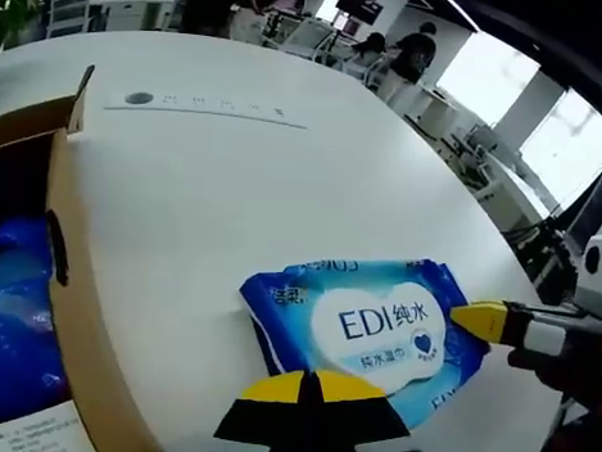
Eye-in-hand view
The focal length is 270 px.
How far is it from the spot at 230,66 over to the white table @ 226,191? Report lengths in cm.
42.1 cm.
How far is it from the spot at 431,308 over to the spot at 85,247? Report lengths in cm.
25.8 cm.
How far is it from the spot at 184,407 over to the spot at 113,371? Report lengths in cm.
4.5 cm.
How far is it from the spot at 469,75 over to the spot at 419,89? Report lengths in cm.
176.5 cm.
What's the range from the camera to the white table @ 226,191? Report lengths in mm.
239 mm.
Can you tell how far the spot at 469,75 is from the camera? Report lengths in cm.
379.0 cm.
